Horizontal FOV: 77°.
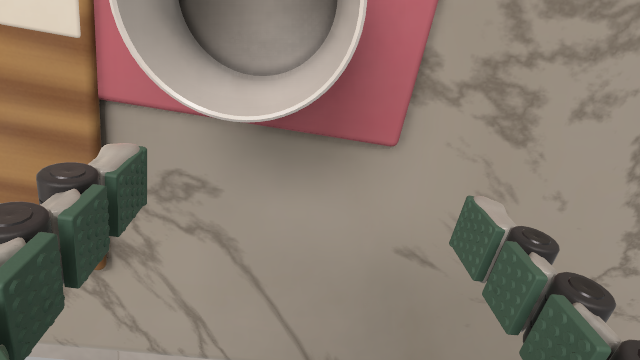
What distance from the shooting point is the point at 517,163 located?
0.319 m

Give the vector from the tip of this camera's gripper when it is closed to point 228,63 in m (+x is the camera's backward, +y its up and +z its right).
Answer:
(-0.120, 0.085, -0.057)

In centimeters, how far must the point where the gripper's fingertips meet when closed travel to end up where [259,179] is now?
17.0

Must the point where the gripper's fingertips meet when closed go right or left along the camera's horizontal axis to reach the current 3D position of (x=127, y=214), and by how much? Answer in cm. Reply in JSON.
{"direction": "left", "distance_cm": 5.8}

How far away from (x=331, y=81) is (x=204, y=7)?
0.120m

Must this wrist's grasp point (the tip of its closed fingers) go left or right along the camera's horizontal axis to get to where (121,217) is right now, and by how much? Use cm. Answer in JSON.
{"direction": "left", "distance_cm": 5.7}

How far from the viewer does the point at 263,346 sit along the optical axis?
0.391 m

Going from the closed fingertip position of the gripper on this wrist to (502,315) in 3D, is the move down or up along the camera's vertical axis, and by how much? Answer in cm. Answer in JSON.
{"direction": "down", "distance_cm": 3.4}

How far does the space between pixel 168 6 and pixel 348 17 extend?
0.107 metres

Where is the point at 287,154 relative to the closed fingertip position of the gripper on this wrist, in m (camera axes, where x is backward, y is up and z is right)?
(-0.156, 0.026, -0.021)

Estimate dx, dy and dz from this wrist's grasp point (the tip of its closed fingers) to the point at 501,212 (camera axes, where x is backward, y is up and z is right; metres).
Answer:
(0.008, -0.005, 0.068)

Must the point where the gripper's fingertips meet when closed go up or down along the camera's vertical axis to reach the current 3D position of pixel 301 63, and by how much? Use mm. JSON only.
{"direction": "up", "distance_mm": 86}

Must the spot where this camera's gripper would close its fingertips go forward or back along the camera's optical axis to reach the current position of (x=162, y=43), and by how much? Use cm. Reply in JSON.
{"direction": "forward", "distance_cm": 6.0}

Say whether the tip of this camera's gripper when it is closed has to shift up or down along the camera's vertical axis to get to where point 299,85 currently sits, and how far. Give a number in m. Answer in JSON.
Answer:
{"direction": "up", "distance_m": 0.059}

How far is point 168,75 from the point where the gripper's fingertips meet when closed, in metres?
0.101

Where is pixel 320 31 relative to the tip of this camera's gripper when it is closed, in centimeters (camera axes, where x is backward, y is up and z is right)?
(-11.4, 10.4, 0.4)

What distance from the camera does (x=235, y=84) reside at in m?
0.244

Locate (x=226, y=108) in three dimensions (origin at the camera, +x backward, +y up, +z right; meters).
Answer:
(-0.201, 0.036, -0.047)

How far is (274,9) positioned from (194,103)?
0.336 ft

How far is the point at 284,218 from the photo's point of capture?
330 millimetres
